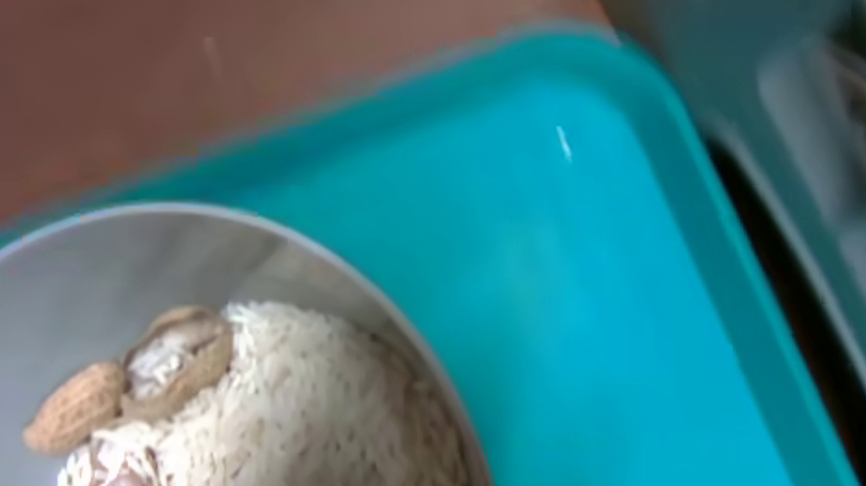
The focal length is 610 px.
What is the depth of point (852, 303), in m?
0.182
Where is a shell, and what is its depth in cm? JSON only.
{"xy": [80, 407], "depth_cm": 11.8}
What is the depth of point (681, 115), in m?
0.212
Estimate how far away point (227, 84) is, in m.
0.229
